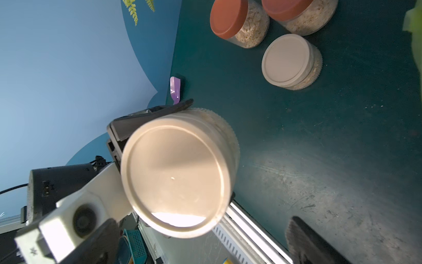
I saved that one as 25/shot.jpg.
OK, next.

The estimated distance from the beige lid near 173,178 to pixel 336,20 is 36.9 centimetres.
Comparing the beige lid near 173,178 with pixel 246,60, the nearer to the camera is the beige lid near 173,178.
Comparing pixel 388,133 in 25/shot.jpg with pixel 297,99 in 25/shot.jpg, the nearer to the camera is pixel 388,133 in 25/shot.jpg.
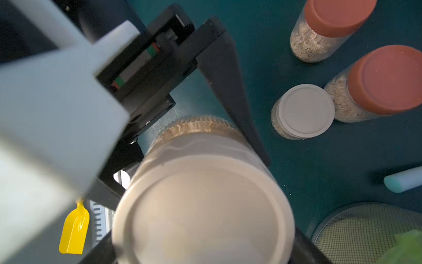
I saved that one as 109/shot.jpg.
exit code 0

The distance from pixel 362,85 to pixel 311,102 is 6.1 centimetres.
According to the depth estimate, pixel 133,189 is 6.2 centimetres from the camera.
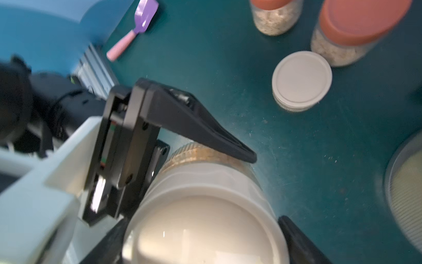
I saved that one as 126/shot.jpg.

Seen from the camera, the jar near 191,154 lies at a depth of 11.1 centimetres.
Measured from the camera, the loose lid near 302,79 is 27.4 centimetres away.
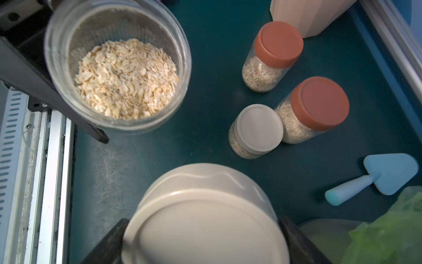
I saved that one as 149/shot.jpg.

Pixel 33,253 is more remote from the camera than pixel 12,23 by 17.5 centimetres.
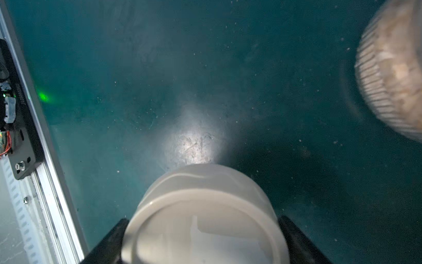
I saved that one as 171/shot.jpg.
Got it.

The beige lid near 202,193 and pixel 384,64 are 9.7 centimetres apart.
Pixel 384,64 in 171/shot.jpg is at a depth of 8.3 centimetres.
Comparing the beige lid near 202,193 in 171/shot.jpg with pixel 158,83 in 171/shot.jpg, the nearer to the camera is the beige lid near 202,193 in 171/shot.jpg.
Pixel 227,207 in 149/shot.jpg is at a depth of 7.7 centimetres.
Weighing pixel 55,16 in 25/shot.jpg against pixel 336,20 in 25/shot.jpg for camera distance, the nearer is pixel 336,20 in 25/shot.jpg.
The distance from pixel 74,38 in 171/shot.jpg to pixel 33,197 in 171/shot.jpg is 21.9 centimetres.
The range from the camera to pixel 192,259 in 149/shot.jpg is 8.4 centimetres.
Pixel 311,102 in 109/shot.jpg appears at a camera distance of 28.4 centimetres.
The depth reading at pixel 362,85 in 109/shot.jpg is 23.8 centimetres.
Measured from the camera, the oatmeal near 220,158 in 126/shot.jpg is 11.0 centimetres away.
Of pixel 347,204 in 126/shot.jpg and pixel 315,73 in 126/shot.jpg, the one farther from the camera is pixel 347,204 in 126/shot.jpg.
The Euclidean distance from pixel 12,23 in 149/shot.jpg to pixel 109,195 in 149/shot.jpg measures 28.0 centimetres.
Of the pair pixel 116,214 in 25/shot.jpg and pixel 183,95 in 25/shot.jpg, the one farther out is pixel 183,95 in 25/shot.jpg.
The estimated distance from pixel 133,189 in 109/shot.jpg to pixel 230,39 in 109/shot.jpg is 7.3 centimetres.
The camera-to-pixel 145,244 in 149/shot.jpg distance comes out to 8.2 centimetres.
